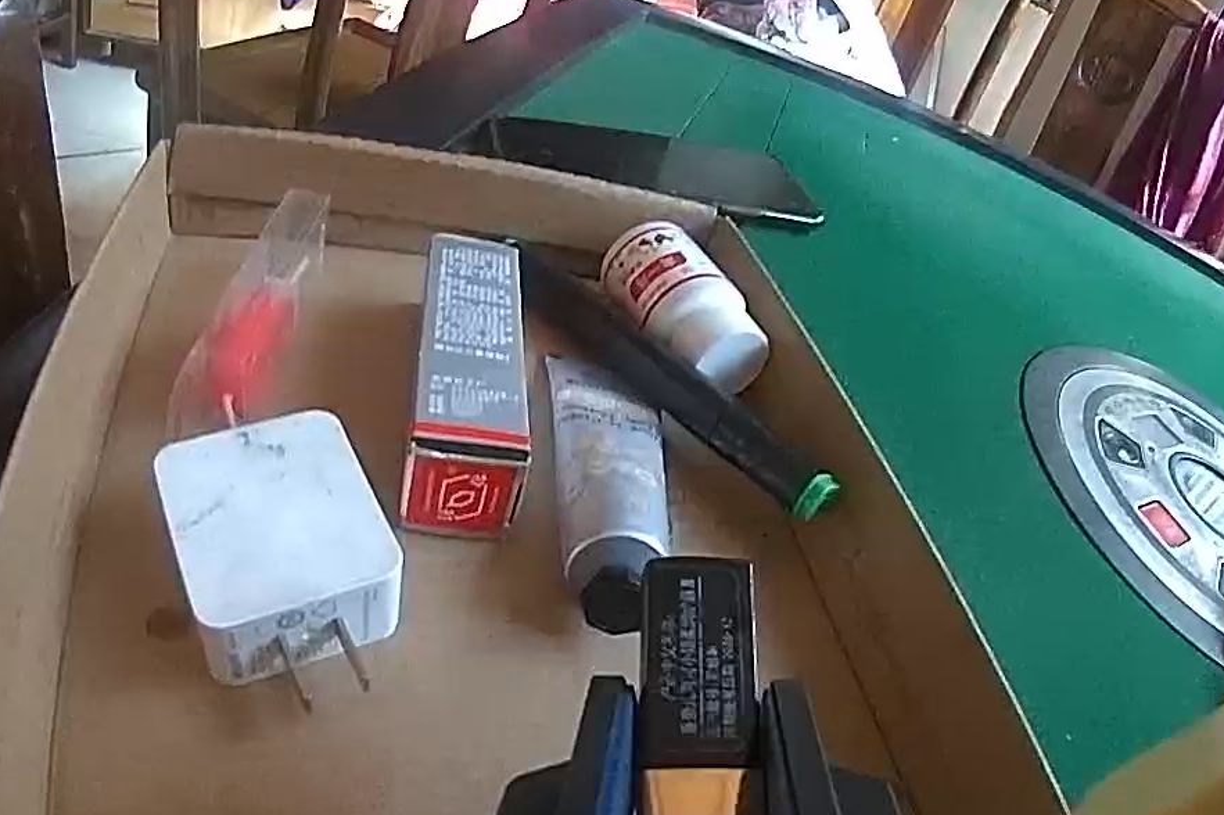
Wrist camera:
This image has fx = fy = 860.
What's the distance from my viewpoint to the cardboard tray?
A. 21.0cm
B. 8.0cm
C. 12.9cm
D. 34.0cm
C. 12.9cm
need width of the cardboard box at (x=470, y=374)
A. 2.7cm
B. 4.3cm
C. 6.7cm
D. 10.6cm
A. 2.7cm
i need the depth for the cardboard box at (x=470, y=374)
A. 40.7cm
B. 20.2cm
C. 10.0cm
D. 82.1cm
B. 20.2cm
